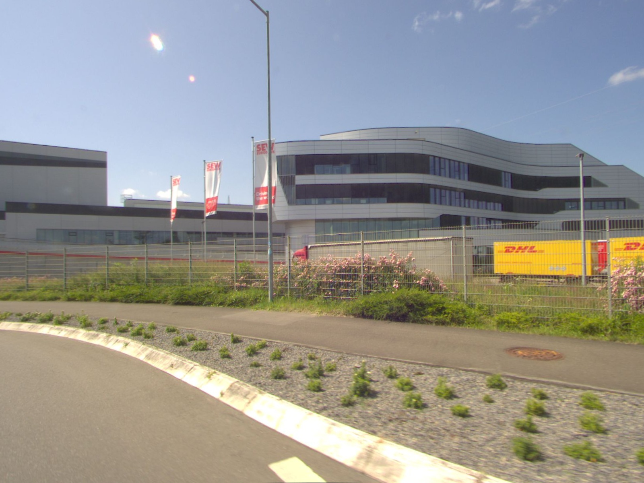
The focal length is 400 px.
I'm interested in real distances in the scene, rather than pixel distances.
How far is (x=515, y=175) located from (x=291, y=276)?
70491 mm

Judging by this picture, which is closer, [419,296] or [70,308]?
[419,296]

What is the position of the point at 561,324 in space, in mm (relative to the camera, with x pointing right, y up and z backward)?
(4611, -1539, -7710)

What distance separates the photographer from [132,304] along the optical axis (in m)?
12.9

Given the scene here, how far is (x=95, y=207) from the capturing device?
73916 millimetres

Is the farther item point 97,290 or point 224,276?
point 97,290

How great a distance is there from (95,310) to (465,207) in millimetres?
58277

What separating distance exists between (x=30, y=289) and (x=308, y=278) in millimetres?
13613

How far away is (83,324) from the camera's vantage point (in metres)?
9.43

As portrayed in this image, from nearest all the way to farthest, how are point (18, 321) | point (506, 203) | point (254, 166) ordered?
point (18, 321) < point (254, 166) < point (506, 203)

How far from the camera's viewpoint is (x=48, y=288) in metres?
16.8

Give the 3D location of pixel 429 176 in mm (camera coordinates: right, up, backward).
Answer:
(15249, 8984, -57059)

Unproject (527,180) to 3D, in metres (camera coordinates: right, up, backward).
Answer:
(37.04, 10.63, -72.40)

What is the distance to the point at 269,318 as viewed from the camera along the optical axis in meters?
9.26

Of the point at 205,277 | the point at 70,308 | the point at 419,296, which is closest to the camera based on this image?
the point at 419,296

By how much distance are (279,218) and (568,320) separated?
162ft

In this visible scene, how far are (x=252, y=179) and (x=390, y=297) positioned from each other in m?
17.6

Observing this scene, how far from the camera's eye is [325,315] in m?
9.48

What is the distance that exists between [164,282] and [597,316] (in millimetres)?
13070

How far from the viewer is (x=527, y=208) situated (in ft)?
240

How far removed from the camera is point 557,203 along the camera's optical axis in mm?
75249

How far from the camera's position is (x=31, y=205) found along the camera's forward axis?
225 ft

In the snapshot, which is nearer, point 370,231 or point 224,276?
point 370,231
